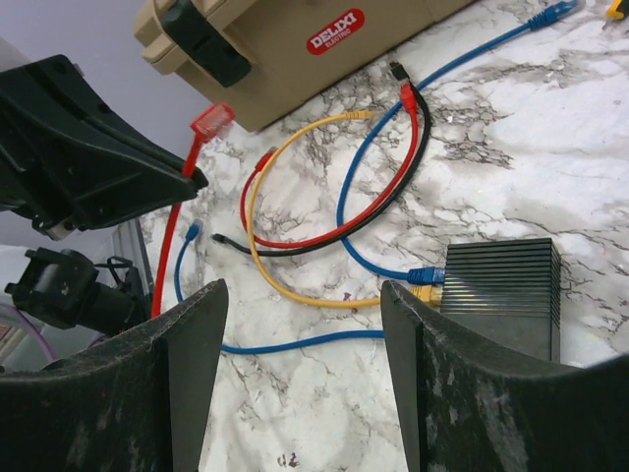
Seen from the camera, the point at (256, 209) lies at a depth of 50 centimetres.
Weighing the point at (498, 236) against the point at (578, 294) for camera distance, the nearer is the point at (578, 294).
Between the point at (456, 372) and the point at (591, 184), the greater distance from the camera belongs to the point at (591, 184).
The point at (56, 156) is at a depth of 23 centimetres.
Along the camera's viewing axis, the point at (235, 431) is 35 centimetres out.
